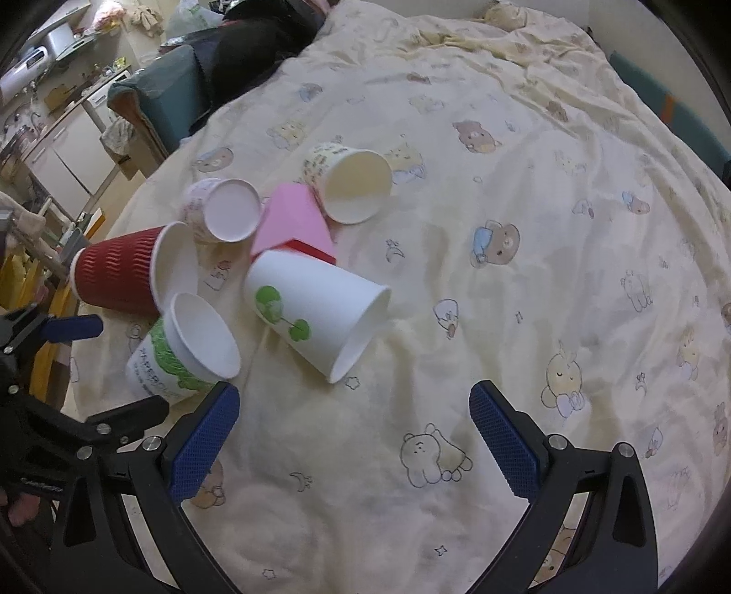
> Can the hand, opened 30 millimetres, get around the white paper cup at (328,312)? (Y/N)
N.
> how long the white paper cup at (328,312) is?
The estimate for the length of the white paper cup at (328,312) is 97 millimetres.
